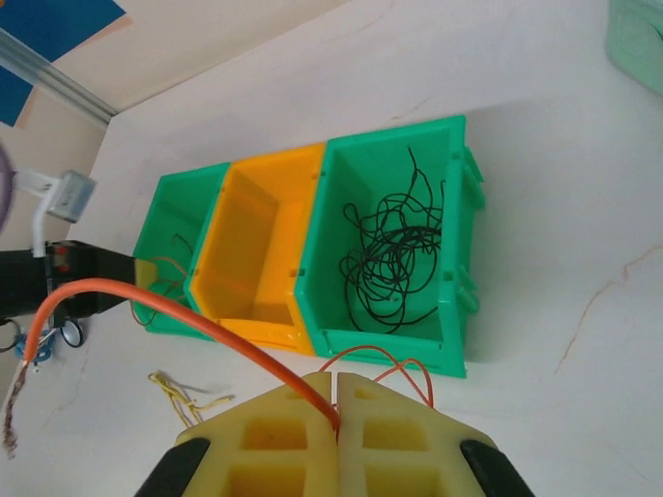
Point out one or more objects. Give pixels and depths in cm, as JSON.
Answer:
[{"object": "orange bin", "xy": [243, 207], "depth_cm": 42.4}]

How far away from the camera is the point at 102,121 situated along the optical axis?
2.899 ft

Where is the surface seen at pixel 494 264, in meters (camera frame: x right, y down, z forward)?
(0.130, 0.013, 0.320)

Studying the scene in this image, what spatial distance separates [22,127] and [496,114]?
33.09 inches

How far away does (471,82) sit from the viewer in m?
0.397

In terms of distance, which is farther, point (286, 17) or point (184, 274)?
point (286, 17)

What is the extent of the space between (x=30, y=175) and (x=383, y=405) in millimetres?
392

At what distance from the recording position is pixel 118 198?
0.701 metres

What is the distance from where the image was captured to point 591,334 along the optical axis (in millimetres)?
269

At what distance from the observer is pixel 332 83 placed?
0.509 metres

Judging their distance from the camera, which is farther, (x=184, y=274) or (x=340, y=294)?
(x=184, y=274)

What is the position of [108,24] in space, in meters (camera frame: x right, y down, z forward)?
(-0.371, -0.376, 0.676)

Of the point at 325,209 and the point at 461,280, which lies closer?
the point at 461,280

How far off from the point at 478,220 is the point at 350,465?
313mm

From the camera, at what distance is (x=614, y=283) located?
0.272 metres

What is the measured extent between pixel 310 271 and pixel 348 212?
0.077 m

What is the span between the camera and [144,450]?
442 mm

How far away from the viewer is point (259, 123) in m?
0.560
